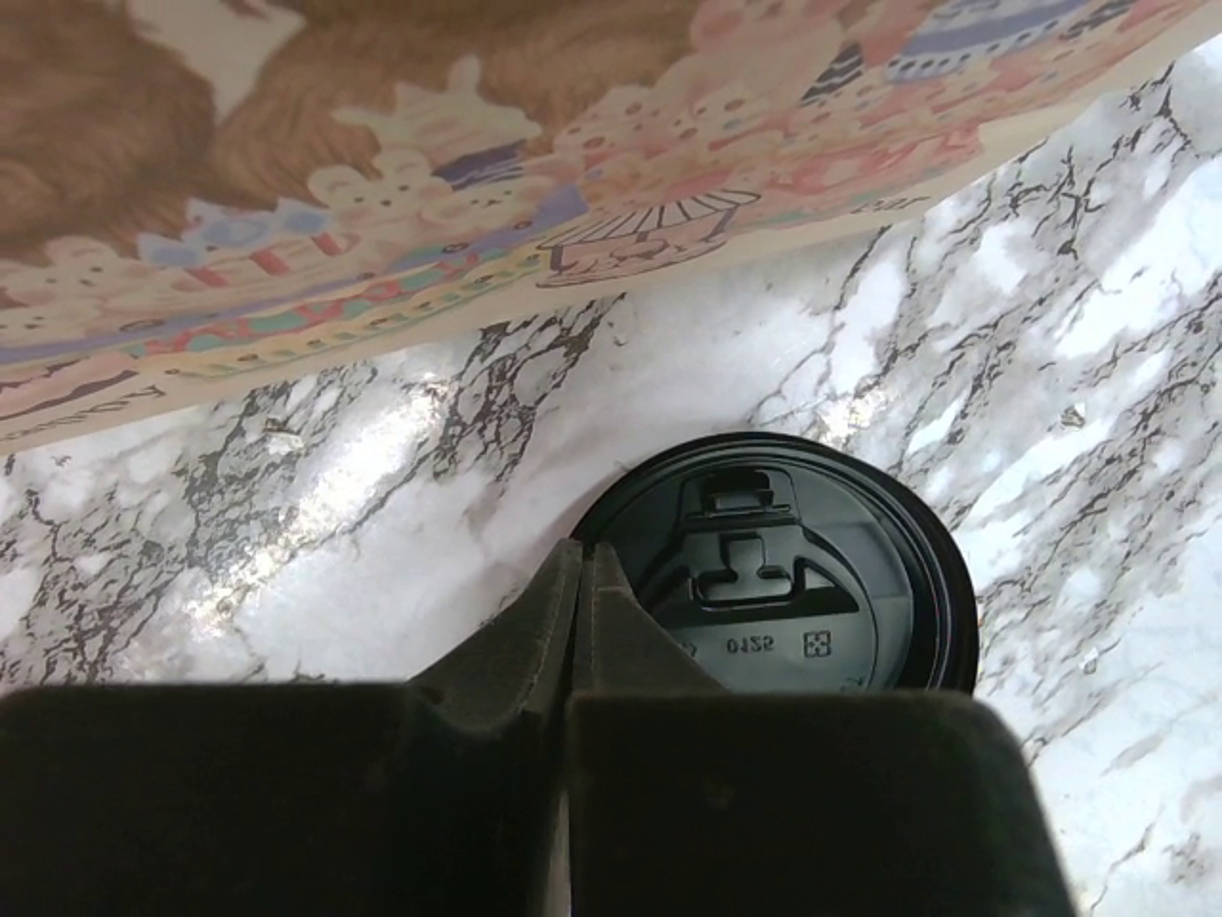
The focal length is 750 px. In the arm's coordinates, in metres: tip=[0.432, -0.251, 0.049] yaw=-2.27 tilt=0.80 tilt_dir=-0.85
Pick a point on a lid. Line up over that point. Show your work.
Lid: pixel (791, 564)
Spot straight below the gripper: (571, 536)
Offset right in the image ~ 0.047 m
Offset up in the image ~ -0.005 m
Image right, in the arm's axes = (cos(yaw), sin(yaw)) = (cos(-2.27), sin(-2.27)) = (-0.644, -0.765)
Image up, in the arm's axes = (-sin(yaw), cos(yaw)) = (0.765, -0.644)
Move = offset right * image right + offset up * image up = 0.047 * (-0.644, -0.765) + (-0.005) * (0.765, -0.644) = (-0.034, -0.033) m
New position = tip + move = (0.432, -0.251) + (-0.034, -0.033) = (0.398, -0.284) m
Length of the move = sqrt((-0.034)**2 + (-0.033)**2) = 0.047 m
Lined up already (within 0.02 m)? 0.047 >= 0.02, so no
